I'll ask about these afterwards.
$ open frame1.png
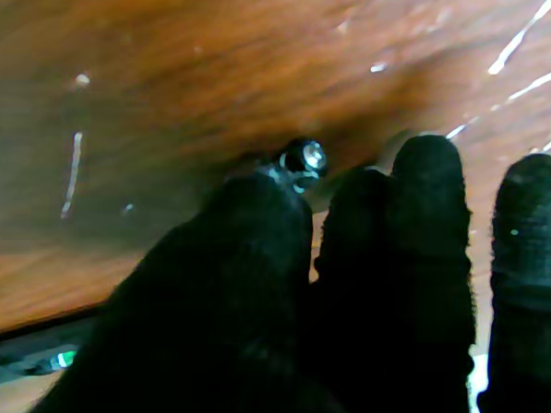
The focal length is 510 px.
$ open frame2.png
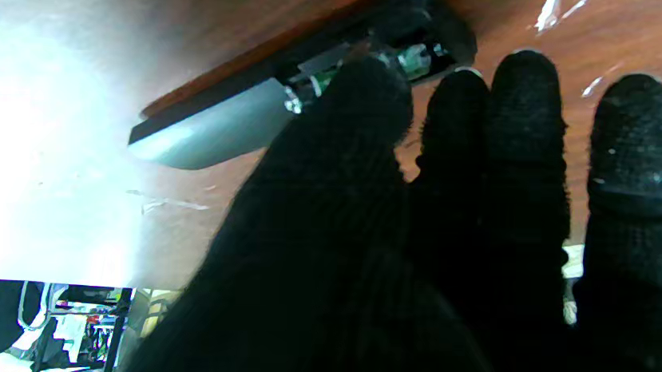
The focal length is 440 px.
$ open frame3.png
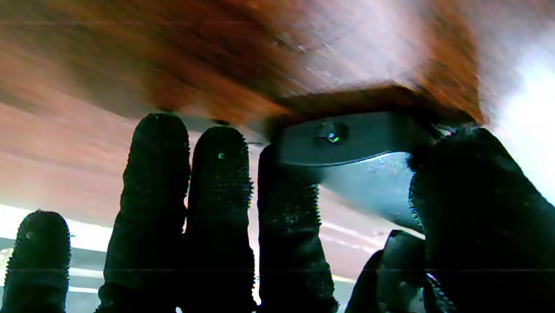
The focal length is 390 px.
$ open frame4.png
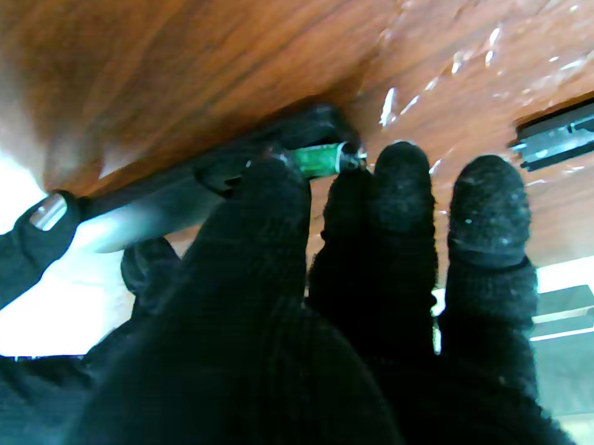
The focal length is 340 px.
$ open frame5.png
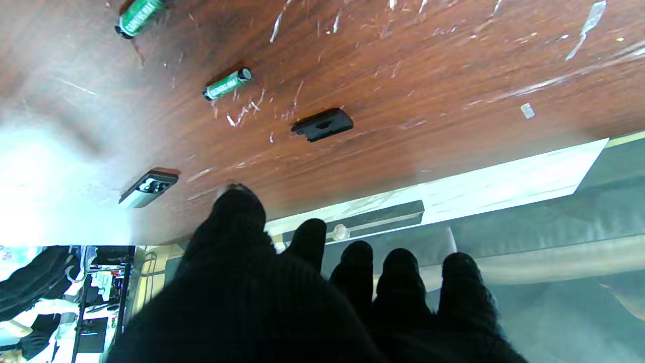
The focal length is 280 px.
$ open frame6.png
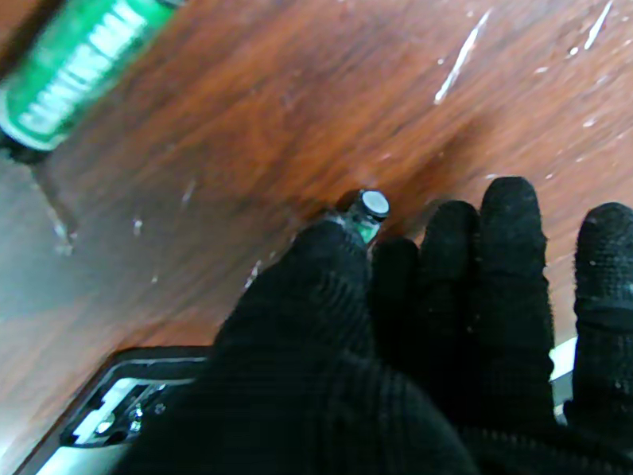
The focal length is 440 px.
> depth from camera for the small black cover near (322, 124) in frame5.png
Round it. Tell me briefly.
27 cm.
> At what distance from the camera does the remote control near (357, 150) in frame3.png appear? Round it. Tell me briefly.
Estimated at 9 cm.
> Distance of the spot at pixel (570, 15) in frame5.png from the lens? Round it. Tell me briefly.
Depth: 19 cm.
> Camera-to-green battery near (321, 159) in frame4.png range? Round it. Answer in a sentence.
The camera is 12 cm from the green battery near (321, 159) in frame4.png.
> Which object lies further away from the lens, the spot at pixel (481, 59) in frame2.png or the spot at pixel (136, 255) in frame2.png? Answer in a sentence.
The spot at pixel (136, 255) in frame2.png, it's more distant.
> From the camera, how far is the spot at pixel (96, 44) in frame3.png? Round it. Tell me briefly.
8 cm.
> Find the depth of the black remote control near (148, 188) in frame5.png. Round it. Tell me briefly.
Approximately 35 cm.
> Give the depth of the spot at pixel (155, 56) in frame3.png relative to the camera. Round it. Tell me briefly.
8 cm, roughly.
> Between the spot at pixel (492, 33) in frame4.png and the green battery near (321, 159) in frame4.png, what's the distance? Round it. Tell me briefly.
6 cm
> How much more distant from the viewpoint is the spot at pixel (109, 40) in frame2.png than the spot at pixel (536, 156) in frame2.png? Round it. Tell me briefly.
About 4 cm further away.
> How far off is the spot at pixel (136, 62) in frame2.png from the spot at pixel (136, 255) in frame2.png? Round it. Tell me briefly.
About 33 cm.
